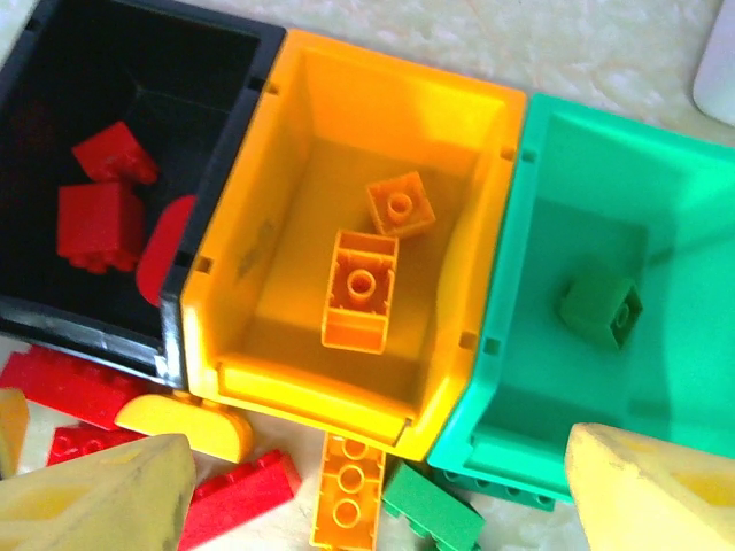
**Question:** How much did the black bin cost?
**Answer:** The photo can't show that.

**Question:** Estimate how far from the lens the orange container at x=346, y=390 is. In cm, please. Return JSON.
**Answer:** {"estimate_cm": 21.5}

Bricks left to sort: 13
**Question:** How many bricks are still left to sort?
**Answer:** 13 bricks

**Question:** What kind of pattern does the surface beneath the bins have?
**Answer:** A pale, mottled, marble-like pattern

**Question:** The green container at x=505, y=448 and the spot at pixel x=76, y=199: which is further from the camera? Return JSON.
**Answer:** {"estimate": "spot at pixel x=76, y=199"}

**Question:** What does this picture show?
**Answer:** Black, orange and green bins stand side by side with toy bricks in matching colours inside them, and more bricks lie in front near the gripper's pale yellow fingers.

